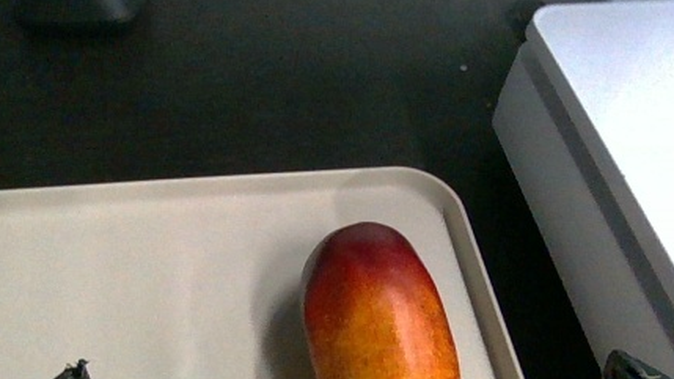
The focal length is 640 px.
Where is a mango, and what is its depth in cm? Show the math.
Position in the image: (382, 360)
Edges: (315, 374), (454, 341)
Size in the image = √((454 − 315)² + (374 − 341)²) = 143 px
Actual size ≈ 5.7 cm
Depth = focal length × actual size ÷ size in the image = 640 × 5.7 ÷ 143 = 25.5 cm
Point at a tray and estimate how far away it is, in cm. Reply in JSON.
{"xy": [87, 296], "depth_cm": 32.2}
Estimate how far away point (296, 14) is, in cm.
48.7
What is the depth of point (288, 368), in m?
0.29
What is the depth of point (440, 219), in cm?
34.8
